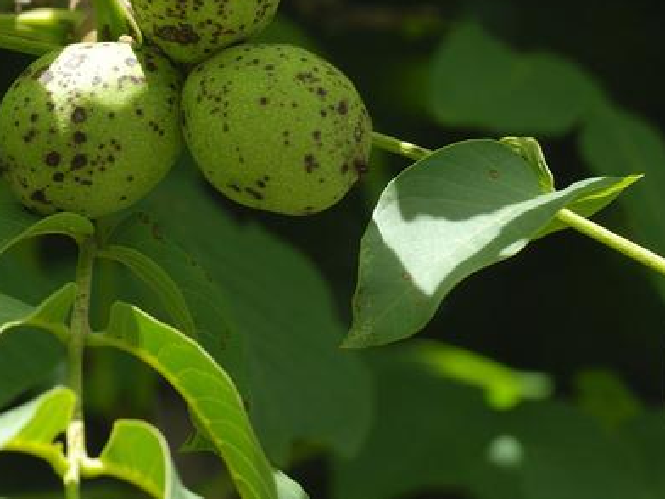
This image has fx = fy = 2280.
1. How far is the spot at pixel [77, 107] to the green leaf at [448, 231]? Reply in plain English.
About 4.1 inches.
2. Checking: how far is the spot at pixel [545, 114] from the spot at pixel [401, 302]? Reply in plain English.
10.6 inches
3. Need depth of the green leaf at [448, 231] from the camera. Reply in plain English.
21.8 inches, roughly.
